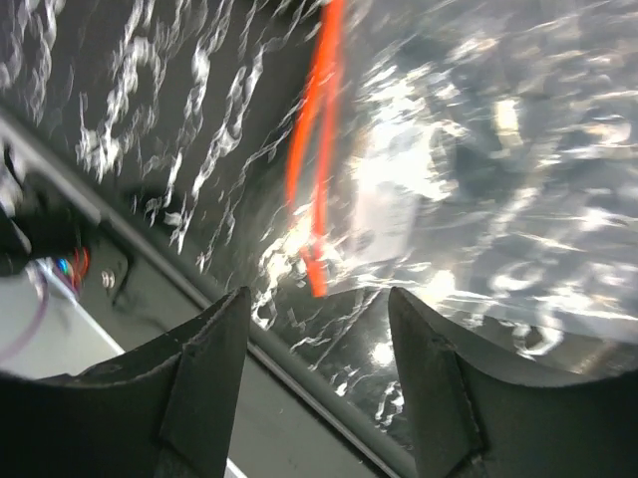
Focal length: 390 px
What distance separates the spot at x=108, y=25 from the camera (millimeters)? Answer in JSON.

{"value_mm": 416}

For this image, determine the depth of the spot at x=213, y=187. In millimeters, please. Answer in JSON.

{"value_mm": 395}

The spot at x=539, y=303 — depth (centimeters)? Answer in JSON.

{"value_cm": 30.0}

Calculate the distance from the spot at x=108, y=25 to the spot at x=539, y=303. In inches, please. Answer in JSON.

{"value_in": 19.8}

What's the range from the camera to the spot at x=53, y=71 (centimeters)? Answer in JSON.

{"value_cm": 45.6}

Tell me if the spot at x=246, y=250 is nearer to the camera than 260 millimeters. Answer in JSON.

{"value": false}

